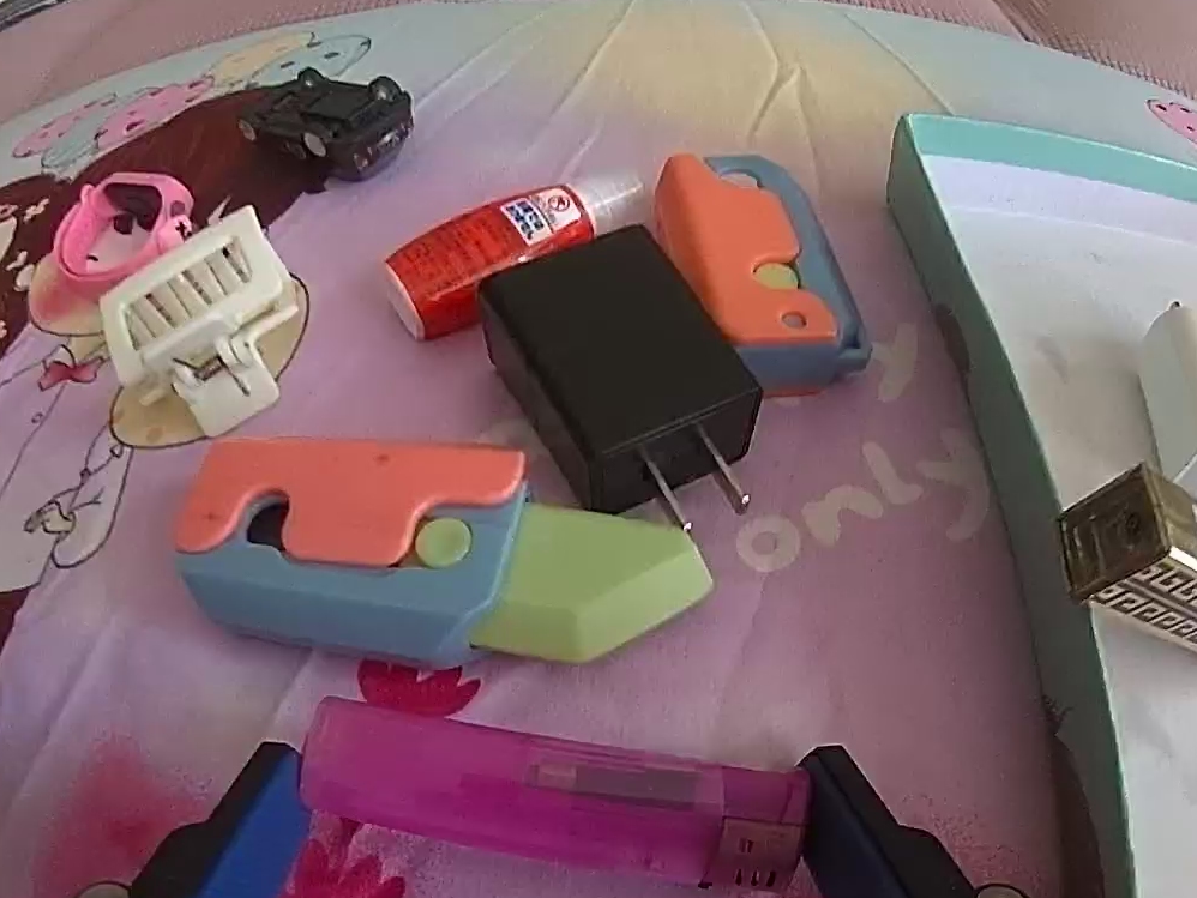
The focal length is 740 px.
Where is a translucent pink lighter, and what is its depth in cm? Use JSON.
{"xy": [530, 799], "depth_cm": 10.4}
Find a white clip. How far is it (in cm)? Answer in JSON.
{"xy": [202, 318], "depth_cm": 16.0}
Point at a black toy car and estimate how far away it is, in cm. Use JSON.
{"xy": [331, 113], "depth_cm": 19.5}
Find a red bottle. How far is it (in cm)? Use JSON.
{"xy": [481, 253], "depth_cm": 16.5}
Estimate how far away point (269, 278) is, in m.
0.162
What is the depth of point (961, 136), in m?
0.155
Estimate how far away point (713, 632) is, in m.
0.132
